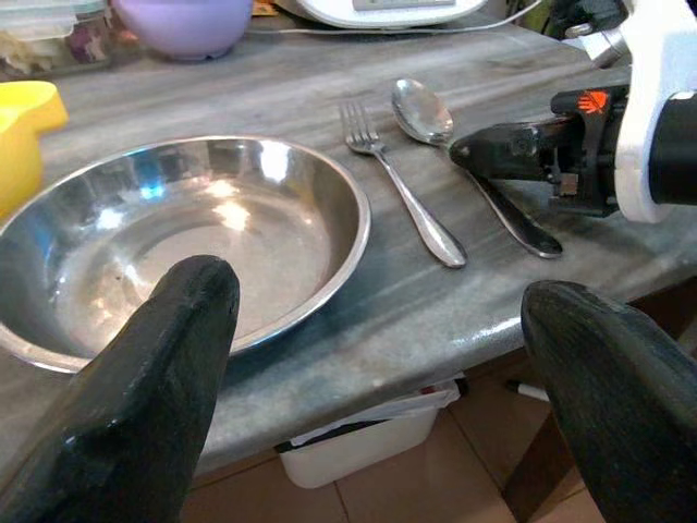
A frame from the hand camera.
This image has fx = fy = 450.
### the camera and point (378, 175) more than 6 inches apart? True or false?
True

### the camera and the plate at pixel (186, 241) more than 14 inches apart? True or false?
False

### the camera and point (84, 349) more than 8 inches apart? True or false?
False

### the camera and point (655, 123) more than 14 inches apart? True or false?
False

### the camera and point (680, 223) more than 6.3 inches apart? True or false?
True

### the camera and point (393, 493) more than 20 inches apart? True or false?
True

